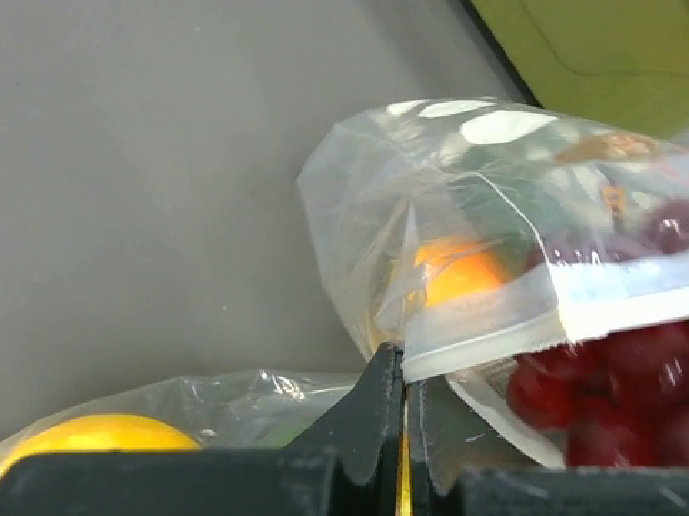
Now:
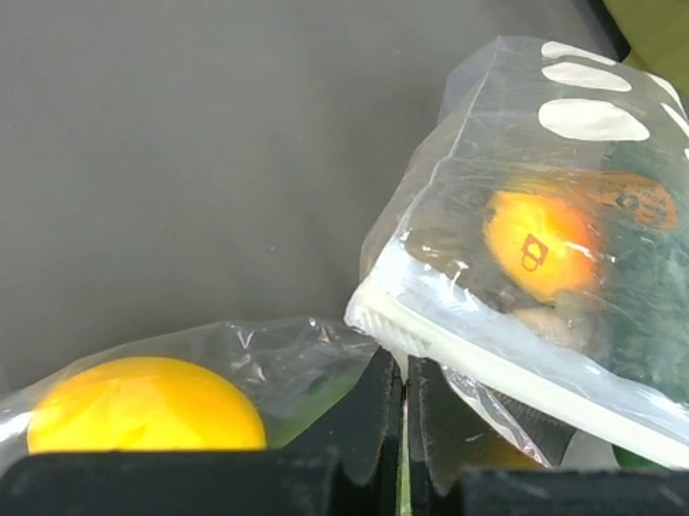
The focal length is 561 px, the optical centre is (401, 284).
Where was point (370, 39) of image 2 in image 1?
[311, 115]
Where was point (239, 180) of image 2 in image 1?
[192, 247]
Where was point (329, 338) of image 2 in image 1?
[280, 388]
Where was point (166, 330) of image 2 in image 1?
[124, 389]
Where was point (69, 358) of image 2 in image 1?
[30, 419]
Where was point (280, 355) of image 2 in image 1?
[233, 406]
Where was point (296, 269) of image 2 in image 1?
[247, 326]
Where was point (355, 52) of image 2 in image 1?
[297, 127]
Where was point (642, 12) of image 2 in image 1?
[553, 83]
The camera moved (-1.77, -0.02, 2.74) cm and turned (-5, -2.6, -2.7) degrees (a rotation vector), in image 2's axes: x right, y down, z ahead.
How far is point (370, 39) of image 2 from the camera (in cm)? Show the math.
Same point in image 1: (311, 115)
Lens distortion: small
Without the rotation = (311, 115) rotated by (5, 2.6, 2.7) degrees = (344, 58)
Shift in x = 344 - 370 = -26 px
Pixels from centre = 344 - 401 = -57 px
Depth = (focal length · move right - pixels from centre · move ahead) / shift = (561 · (-1.77) - (-57) · 2.74) / (-26) = (-992.97 - (-156.18)) / (-26) = -836.79 / (-26) = 32.2 cm
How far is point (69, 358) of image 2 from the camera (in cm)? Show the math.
Same point in image 1: (30, 419)
Lens distortion: small
Without the rotation = (30, 419) rotated by (5, 2.6, 2.7) degrees = (66, 349)
Shift in y = 349 - 358 = -9 px, too small to triangulate
Depth ≈ 24.3 cm
